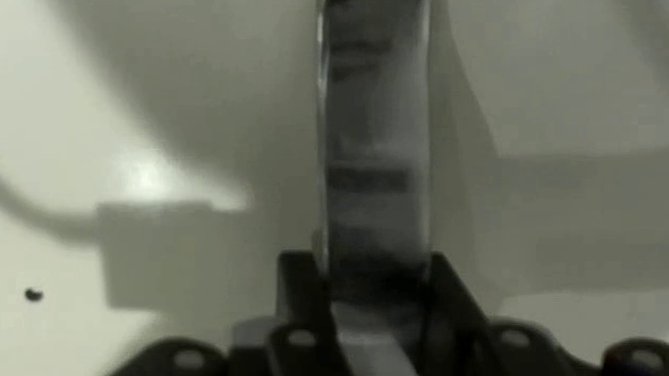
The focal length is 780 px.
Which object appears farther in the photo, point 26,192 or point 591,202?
point 591,202

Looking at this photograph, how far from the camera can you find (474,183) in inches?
6.98

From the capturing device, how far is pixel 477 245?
7.20 inches

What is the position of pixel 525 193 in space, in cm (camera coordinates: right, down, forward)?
(4.1, 0.1, 18.0)

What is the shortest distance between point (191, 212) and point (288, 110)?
0.099 ft

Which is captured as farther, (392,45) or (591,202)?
(591,202)

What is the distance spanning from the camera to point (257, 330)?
17.7 centimetres

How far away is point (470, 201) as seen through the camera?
7.03 inches

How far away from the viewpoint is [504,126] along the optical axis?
0.569 feet

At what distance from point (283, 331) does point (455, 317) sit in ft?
0.105

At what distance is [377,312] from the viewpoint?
16.0 cm

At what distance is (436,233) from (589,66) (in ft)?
0.153

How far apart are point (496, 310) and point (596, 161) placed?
4.0cm

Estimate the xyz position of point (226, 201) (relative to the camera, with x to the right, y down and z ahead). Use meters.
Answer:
(-0.023, 0.003, 0.167)

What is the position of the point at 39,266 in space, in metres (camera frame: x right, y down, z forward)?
(-0.064, 0.017, 0.164)

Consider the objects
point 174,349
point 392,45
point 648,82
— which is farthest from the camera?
point 648,82

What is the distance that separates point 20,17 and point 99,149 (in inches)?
1.19

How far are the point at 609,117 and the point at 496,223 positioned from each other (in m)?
0.032

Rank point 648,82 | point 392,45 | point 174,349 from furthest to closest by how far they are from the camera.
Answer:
point 648,82
point 392,45
point 174,349

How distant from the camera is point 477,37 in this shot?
165 millimetres

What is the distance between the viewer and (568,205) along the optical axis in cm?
18.3

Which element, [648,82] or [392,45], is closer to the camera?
[392,45]

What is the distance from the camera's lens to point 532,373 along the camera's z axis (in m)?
0.121
